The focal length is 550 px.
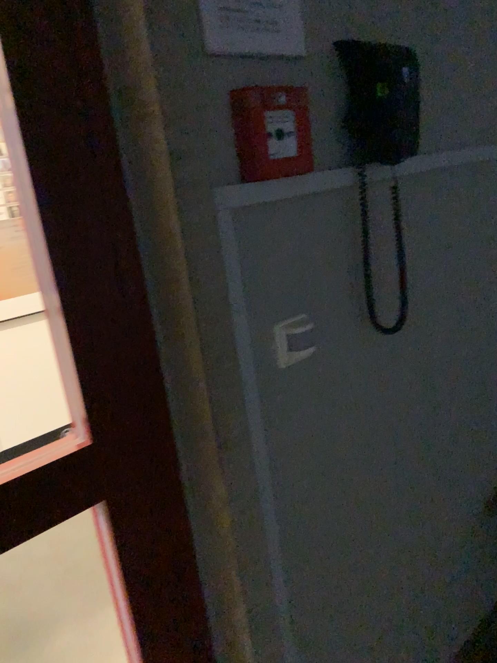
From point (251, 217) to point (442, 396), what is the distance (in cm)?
79

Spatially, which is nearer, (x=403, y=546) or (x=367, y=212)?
(x=367, y=212)

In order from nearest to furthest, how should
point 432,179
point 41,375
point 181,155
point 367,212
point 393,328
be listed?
point 181,155 → point 367,212 → point 393,328 → point 432,179 → point 41,375

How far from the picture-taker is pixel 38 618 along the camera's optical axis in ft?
6.58

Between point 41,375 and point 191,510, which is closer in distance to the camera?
point 191,510

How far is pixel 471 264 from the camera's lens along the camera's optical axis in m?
1.40

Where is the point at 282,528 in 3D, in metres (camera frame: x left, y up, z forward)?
(-0.06, -0.38, 1.01)

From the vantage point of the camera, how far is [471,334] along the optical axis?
4.75ft

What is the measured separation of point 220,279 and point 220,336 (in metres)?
0.09

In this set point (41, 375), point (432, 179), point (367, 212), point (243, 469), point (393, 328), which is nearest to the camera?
point (243, 469)

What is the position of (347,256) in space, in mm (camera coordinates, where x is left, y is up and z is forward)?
(-194, 132, 1069)

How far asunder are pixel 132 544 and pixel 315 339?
0.47 meters

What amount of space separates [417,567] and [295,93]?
3.82 feet

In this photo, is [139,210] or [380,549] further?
[380,549]

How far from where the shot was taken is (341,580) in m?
1.17

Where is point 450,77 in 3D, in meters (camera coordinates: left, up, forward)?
(-0.48, 0.59, 1.31)

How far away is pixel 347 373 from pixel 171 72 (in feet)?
2.12

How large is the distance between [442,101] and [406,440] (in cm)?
81

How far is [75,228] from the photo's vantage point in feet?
2.41

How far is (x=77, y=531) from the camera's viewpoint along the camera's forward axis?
2.47m

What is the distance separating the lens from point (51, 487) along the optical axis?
0.75 metres

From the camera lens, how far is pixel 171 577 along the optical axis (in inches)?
35.5

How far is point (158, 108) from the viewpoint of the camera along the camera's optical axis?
0.73 m
